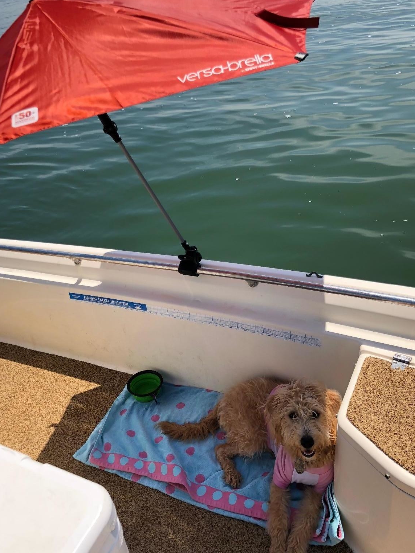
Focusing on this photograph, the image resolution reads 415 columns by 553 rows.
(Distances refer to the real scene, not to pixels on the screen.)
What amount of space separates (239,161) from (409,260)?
2.17 meters

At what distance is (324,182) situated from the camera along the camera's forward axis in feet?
13.6

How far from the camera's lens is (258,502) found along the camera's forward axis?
1.88 metres

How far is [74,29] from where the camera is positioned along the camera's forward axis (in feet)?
5.12

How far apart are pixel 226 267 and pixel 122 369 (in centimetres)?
100

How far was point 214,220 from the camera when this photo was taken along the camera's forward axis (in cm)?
398

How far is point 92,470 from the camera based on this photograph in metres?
2.15

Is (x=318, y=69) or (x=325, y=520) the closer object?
(x=325, y=520)

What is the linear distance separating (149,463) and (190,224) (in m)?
2.32

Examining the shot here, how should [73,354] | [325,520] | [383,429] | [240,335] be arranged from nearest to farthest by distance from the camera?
1. [383,429]
2. [325,520]
3. [240,335]
4. [73,354]

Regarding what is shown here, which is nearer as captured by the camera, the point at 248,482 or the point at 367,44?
the point at 248,482

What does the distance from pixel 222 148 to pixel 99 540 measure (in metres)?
4.58

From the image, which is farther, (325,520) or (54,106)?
(325,520)

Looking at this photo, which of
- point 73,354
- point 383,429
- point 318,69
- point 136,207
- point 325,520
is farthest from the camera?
point 318,69

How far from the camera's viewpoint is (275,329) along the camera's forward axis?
1956 millimetres

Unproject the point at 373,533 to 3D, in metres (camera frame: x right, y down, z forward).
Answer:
(0.55, 0.85, 1.51)

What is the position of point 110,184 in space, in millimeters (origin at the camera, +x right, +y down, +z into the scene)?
(-1057, -1006, 5014)

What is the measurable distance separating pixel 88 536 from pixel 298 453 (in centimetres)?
82

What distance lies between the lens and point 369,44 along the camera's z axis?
7.09 m

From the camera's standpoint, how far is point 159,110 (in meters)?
6.97

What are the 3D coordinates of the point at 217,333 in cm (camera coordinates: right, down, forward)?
(5, 26, 212)

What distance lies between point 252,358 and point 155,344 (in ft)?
1.79

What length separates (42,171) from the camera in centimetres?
579
